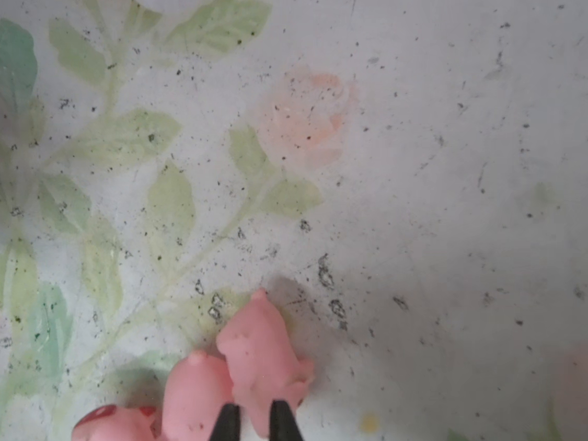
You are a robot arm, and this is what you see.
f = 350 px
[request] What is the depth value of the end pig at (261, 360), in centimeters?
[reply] The camera is 12.8 cm from the end pig at (261, 360).
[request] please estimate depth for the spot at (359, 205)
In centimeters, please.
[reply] It's about 16.3 cm away.
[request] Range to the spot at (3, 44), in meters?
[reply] I'd estimate 0.175 m.
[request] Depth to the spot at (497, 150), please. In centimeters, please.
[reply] Looks like 16.4 cm.
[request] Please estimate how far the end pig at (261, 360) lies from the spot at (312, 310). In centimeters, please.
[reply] I get 3.8 cm.
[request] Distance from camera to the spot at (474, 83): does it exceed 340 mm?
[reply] no
